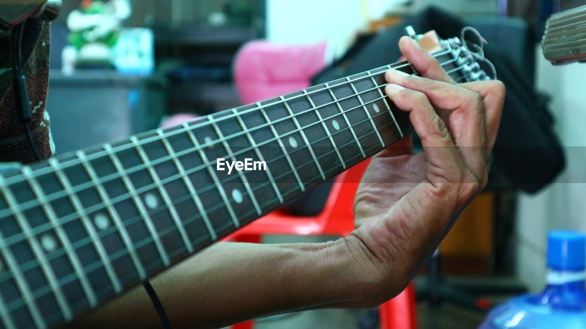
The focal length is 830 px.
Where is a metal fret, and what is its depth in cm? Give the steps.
Location: (62, 236)
Endpoints: (25, 166), (96, 304)
Span in pixels = √((96 - 25)² + (304 - 166)²) = 155 px
Actual span ≈ 6.1 cm
Distance = focal length × actual span / span in pixels = 830 × 6.1 / 155 = 32.7 cm
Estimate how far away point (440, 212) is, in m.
0.434
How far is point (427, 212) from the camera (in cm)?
43.1
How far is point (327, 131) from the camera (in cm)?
40.2
